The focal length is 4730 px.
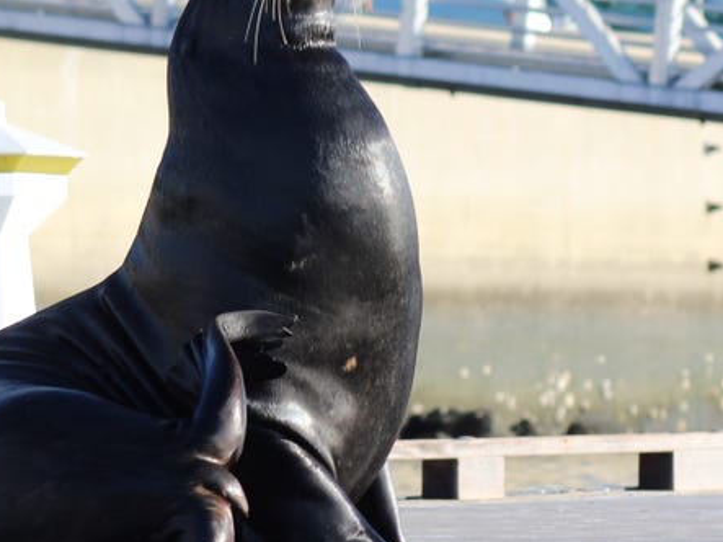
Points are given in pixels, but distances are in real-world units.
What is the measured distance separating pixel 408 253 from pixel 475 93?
26061 millimetres

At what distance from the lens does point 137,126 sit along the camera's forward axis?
3385cm

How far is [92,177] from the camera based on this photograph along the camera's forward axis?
109ft

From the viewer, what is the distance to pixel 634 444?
18065mm

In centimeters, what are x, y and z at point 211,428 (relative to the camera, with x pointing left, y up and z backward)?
(26, -27, -820)

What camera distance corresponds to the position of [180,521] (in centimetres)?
824

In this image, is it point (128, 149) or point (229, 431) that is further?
point (128, 149)

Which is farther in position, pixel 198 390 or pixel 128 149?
pixel 128 149

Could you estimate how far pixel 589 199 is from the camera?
35913 millimetres

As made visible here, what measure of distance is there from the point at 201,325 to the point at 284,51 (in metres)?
0.59

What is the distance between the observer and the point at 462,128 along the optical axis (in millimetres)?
35016

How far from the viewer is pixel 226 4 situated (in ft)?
30.0

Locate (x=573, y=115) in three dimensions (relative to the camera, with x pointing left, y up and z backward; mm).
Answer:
(-1584, 1164, -35308)

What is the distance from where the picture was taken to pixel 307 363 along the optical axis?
8.66m

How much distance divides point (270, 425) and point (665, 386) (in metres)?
27.6

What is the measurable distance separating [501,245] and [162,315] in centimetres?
2654

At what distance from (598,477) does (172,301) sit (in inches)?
1009

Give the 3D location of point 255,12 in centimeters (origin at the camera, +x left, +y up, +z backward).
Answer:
(20, 49, -905)

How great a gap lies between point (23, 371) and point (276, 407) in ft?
2.56

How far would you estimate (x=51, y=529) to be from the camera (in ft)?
27.6
